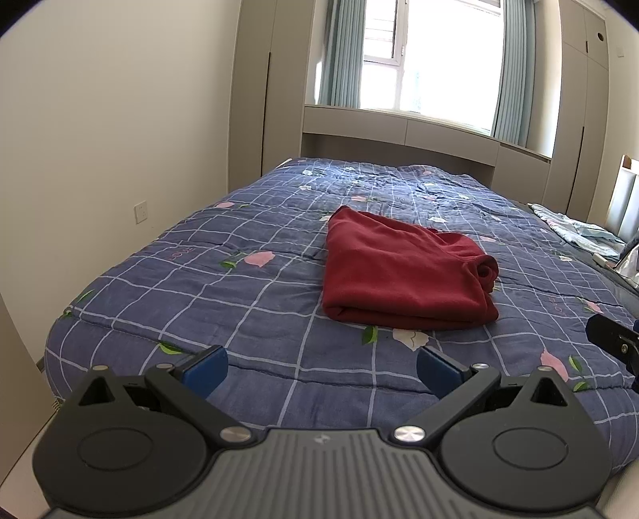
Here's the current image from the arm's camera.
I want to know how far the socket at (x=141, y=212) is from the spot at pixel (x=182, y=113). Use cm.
around 61.9 cm
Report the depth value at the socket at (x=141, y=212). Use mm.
around 1239 mm
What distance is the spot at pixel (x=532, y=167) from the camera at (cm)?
around 167.7 cm
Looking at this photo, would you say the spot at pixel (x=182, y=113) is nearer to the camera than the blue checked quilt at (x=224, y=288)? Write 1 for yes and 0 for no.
0
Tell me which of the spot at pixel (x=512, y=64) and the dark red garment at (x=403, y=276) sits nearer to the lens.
the dark red garment at (x=403, y=276)
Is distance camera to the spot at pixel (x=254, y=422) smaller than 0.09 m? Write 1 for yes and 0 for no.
0
